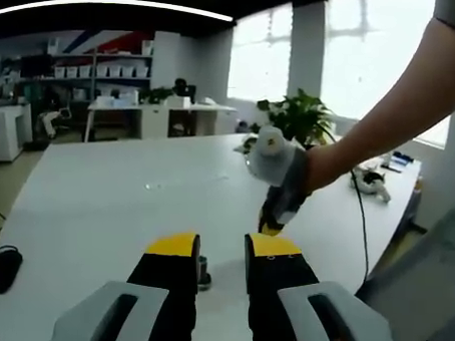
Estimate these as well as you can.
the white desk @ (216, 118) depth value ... 3413 millimetres
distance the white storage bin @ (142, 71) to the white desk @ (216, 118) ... 3080 millimetres
